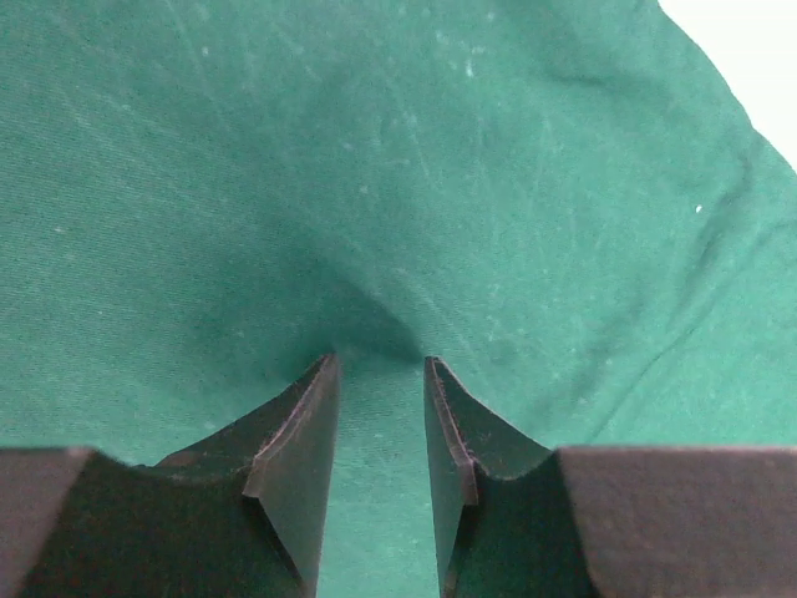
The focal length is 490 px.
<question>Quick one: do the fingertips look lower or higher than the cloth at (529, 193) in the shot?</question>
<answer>lower</answer>
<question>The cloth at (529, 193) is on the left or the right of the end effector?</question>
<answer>right</answer>
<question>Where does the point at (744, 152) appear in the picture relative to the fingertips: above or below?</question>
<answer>above</answer>
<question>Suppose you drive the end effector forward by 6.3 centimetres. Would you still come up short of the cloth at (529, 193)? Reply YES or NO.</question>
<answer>NO</answer>
